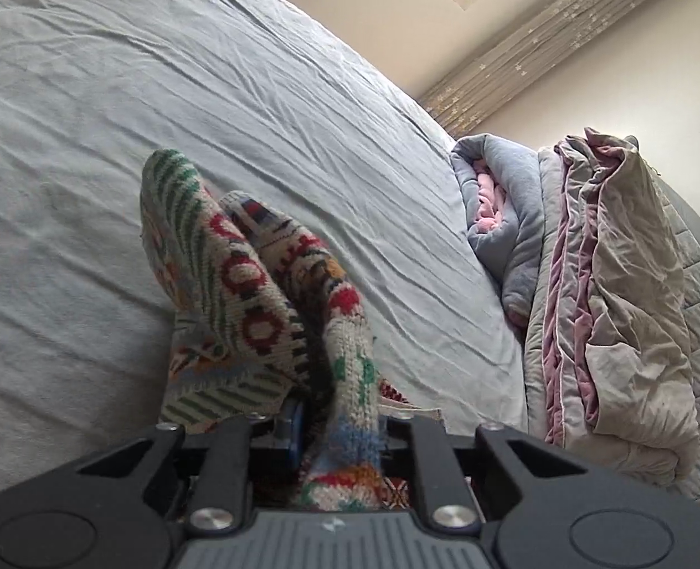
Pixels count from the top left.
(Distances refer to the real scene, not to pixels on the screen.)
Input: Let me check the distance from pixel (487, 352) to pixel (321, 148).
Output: 42.8 centimetres
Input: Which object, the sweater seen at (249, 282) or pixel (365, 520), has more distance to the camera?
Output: The sweater seen at (249, 282)
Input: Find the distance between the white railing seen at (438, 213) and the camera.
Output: No white railing visible
